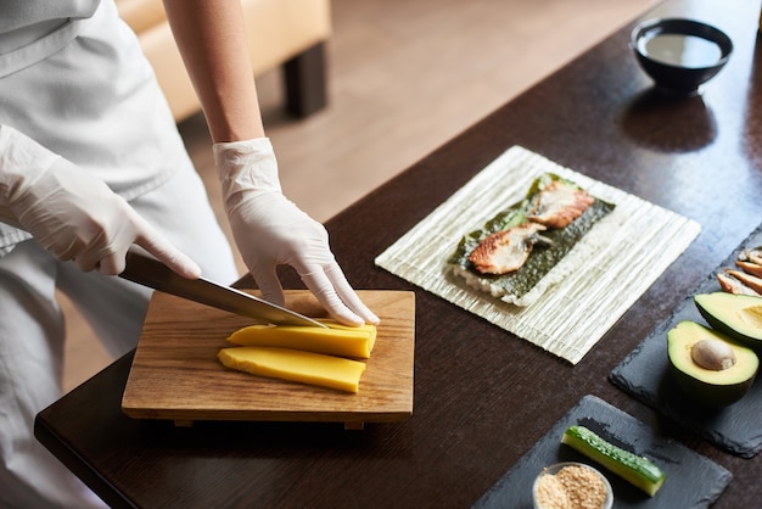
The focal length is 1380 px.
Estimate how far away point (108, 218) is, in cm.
116.7
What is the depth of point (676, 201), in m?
1.326
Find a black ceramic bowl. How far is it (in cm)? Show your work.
Position in the image: (681, 52)
Edges: (631, 45), (729, 57)
Size in pixels = sqrt((729 - 631)^2 + (57 - 45)^2) = 99 px
True size: about 10.8 cm
Depth = focal length * true size / size in pixels = 1380 * 10.8 / 99 = 150.5 cm
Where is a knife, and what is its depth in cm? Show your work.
Position in the image: (207, 291)
Edges: (127, 264), (324, 328)
Size in pixels = sqrt((324 - 127)^2 + (328 - 264)^2) = 207 px
True size: about 17.7 cm
Depth = focal length * true size / size in pixels = 1380 * 17.7 / 207 = 118.0 cm
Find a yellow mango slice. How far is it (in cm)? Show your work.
Position in the image: (312, 339)
Edges: (230, 335), (375, 341)
Size in pixels = sqrt((375 - 230)^2 + (341 - 335)^2) = 145 px
True size: about 12.1 cm
Depth = focal length * true size / size in pixels = 1380 * 12.1 / 145 = 115.2 cm
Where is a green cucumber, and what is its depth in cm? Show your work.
Position in the image: (616, 459)
Edges: (565, 431), (662, 484)
Size in pixels = sqrt((662 - 565)^2 + (484 - 431)^2) = 111 px
True size: about 8.6 cm
Depth = focal length * true size / size in pixels = 1380 * 8.6 / 111 = 106.9 cm
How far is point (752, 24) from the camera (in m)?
1.583
